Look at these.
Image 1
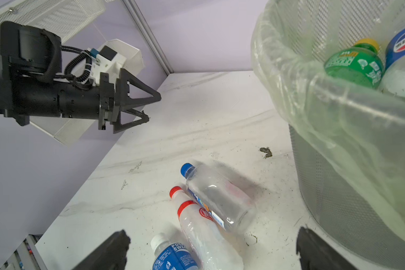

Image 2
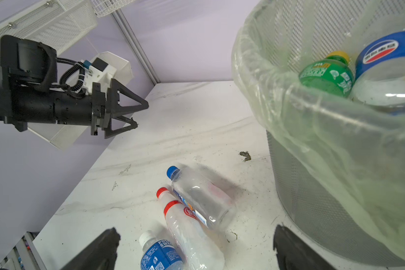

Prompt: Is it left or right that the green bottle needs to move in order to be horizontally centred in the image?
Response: left

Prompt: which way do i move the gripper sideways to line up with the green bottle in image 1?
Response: right

